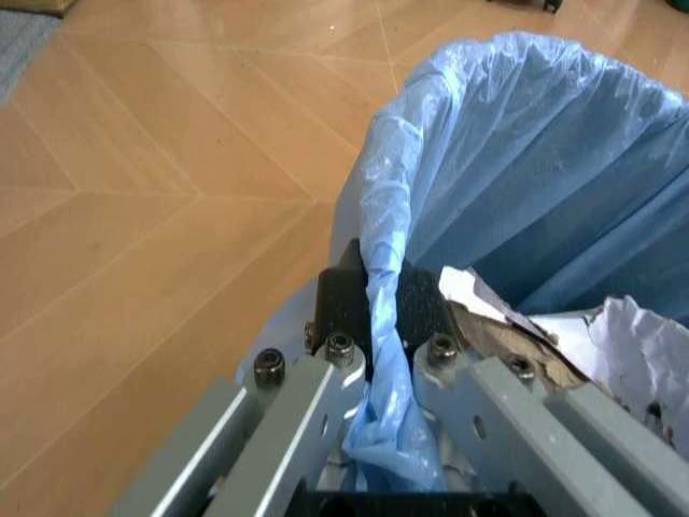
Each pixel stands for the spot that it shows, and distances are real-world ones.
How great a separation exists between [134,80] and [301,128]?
0.370 meters

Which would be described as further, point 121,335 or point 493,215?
point 121,335

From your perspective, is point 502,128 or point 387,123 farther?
point 502,128

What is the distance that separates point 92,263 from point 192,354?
201 mm

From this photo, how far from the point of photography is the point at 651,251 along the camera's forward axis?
0.646 ft

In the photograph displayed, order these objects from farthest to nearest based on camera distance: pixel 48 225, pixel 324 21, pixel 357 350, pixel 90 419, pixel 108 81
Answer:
1. pixel 324 21
2. pixel 108 81
3. pixel 48 225
4. pixel 90 419
5. pixel 357 350

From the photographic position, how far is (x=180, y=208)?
0.586 meters

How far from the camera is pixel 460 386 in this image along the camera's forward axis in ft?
0.269

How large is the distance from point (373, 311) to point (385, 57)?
914 mm

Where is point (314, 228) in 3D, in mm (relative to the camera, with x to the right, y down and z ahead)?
(-47, -40, 601)

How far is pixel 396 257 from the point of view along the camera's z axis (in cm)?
10.8

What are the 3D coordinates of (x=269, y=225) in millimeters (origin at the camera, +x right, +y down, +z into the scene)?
(-123, -44, 592)

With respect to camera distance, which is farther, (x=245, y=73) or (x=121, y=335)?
(x=245, y=73)

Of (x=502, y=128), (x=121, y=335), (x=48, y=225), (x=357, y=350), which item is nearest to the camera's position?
(x=357, y=350)

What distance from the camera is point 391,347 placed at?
3.74 inches

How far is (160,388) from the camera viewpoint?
1.455 feet

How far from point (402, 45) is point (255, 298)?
2.328 ft

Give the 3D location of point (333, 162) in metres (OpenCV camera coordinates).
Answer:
(-0.018, -0.145, 0.687)

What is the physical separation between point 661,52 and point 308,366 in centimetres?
158.7

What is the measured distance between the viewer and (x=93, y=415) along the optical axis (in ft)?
1.376

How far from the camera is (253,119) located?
2.371 ft

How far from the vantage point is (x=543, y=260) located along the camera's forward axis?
22.1 cm

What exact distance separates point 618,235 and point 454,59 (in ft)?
0.448
